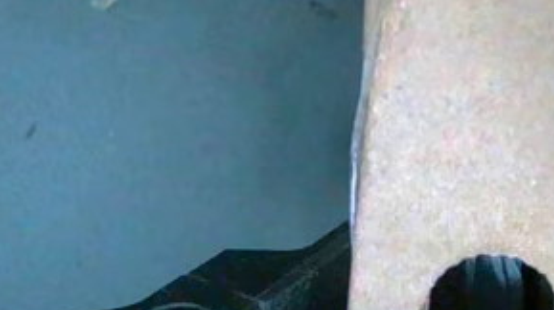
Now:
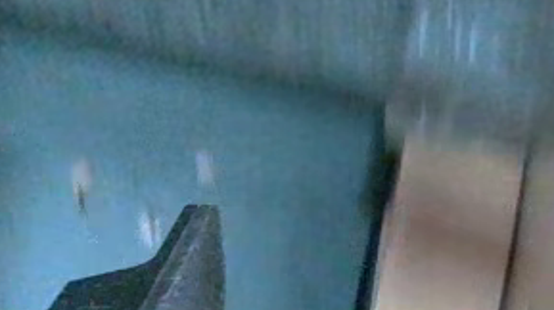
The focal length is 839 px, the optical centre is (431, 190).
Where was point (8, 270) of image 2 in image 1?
out of view
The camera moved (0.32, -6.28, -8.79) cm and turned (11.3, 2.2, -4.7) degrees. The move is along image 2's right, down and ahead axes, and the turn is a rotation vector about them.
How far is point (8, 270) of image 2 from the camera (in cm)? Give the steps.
In image 1: out of view, so can't triangulate
Estimated depth ≈ 34.5 cm
